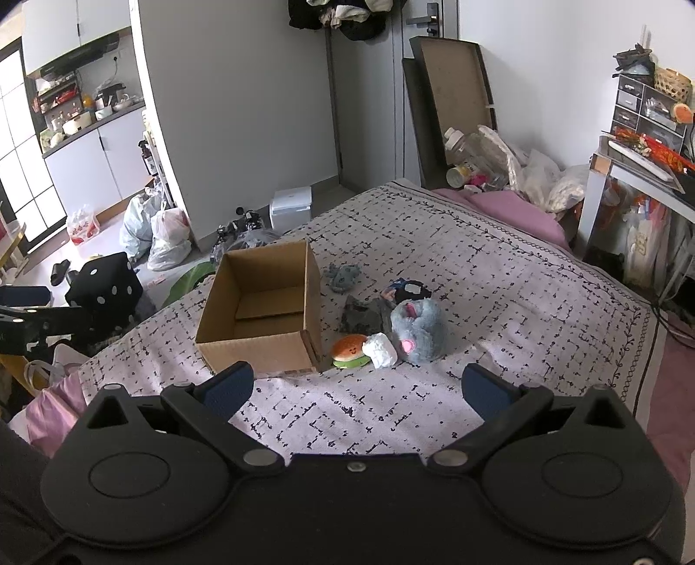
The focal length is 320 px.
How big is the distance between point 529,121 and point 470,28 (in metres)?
0.41

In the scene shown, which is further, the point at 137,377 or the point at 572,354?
the point at 137,377

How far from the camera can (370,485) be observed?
49mm

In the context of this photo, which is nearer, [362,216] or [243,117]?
[362,216]

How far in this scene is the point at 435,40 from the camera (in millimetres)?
746

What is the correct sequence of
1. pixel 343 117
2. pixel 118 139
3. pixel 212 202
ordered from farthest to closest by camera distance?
pixel 118 139 → pixel 343 117 → pixel 212 202

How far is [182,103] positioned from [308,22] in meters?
0.68

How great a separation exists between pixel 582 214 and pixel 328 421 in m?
0.73

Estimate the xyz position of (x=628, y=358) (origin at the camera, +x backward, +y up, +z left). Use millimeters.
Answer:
(-386, -118, -449)

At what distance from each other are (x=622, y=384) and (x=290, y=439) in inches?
19.72

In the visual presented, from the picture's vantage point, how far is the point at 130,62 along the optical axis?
1686 millimetres

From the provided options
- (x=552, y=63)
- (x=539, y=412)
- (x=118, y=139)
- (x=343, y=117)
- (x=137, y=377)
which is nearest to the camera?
(x=539, y=412)

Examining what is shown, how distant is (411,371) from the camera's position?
16.45 inches

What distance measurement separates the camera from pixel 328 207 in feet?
5.72

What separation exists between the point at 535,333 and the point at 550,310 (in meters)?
0.08

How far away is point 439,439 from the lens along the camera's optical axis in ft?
1.15

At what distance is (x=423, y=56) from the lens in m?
0.73

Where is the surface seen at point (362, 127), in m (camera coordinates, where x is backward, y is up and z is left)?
(-1.552, 0.830, -0.026)

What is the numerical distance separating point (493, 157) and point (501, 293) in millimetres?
495

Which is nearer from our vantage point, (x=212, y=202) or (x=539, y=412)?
(x=539, y=412)

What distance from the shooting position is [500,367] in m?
0.41

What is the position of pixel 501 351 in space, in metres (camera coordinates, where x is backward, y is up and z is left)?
(-0.429, -0.094, -0.208)

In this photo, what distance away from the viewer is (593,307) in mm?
473
